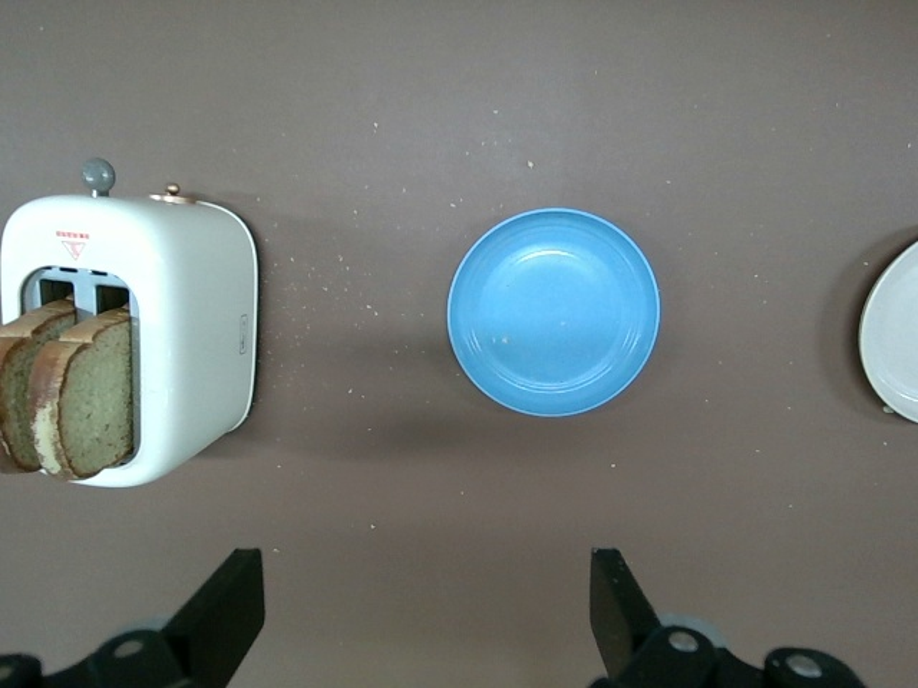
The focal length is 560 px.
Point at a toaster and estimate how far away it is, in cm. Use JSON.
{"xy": [169, 254], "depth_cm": 40.4}
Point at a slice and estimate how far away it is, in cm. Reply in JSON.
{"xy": [81, 394], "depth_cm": 36.2}
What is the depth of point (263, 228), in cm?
54.2
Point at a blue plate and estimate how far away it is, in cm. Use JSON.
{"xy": [552, 311], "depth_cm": 54.0}
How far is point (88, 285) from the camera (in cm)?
40.1
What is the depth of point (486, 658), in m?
0.635
